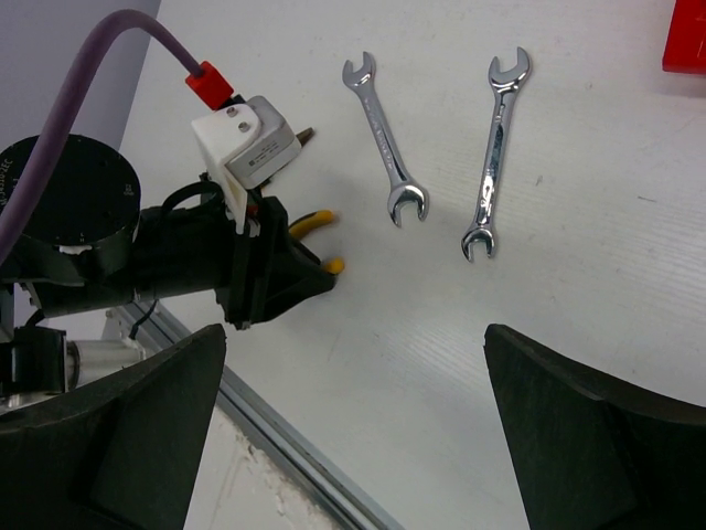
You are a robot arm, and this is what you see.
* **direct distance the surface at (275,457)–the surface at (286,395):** 5.8 centimetres
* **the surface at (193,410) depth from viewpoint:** 12.1 centimetres
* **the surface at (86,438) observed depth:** 7.4 centimetres
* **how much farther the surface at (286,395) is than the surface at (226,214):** 13.0 centimetres
